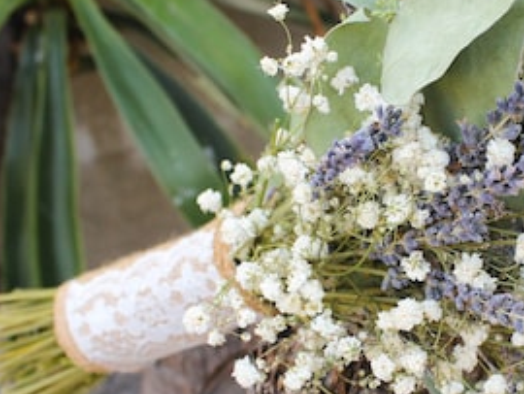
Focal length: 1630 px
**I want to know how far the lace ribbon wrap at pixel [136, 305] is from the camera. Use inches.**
approx. 37.1 inches

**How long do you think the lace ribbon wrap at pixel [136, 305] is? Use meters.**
approx. 0.107 meters

